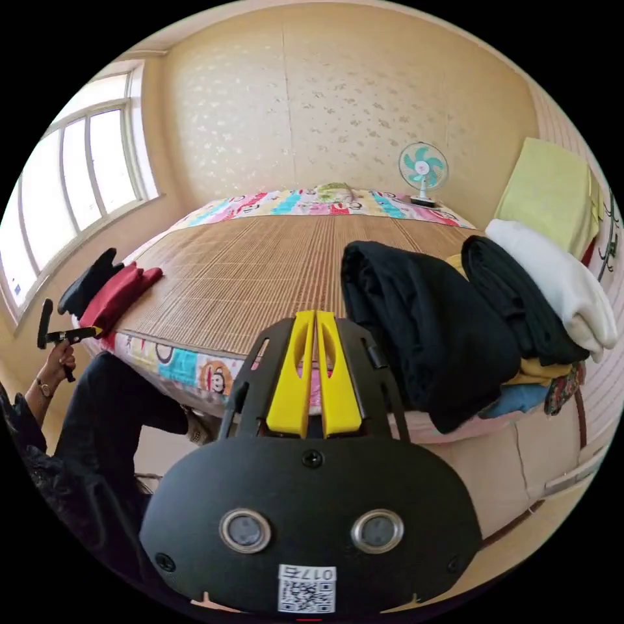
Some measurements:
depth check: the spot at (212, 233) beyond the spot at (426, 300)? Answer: Yes
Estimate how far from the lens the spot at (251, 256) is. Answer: Maybe 55.5 centimeters.
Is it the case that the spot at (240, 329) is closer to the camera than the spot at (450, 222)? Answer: Yes
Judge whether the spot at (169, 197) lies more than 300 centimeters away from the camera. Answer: No
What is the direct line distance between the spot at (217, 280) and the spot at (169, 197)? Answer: 197.5 centimeters
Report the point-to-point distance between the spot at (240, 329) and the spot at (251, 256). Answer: 31.5 centimeters or so.
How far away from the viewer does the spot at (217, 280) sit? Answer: 46.8 centimeters.
